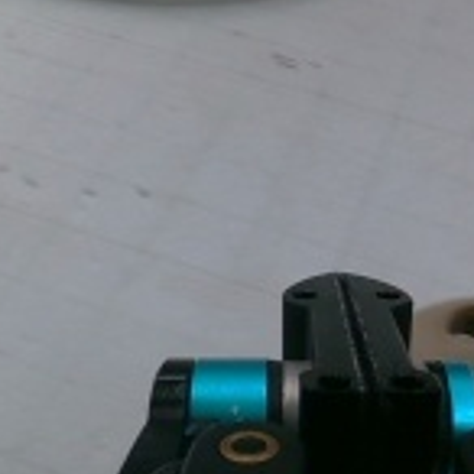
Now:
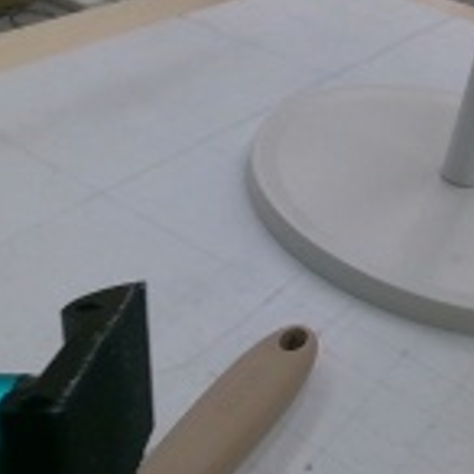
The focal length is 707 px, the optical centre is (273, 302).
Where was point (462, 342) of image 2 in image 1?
[182, 14]
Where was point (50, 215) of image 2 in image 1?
out of view
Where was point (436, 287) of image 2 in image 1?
out of view
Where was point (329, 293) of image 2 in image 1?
out of view
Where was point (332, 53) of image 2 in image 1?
out of view
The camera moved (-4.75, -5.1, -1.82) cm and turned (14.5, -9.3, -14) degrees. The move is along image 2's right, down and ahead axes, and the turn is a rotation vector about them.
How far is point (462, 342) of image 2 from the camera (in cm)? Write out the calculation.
In image 1: (182, 14)
Lens distortion: small
Corrected for the turn = (182, 14) rotated by (-14.5, 9.3, 14) degrees = (345, 207)
Disparity in y = 207 - 342 = -135 px
Pixels from centre = 207 - 302 = -95 px
Depth = (focal length * move down - pixels from centre * move ahead) / disparity = (707 * (-5.1) - (-95) * (-1.82)) / (-135) = (-3605.7 - 172.9) / (-135) = -3778.6 / (-135) = 28.0 cm
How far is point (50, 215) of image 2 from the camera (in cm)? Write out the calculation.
In image 1: out of view, so can't triangulate
Depth by eye: about 30.4 cm
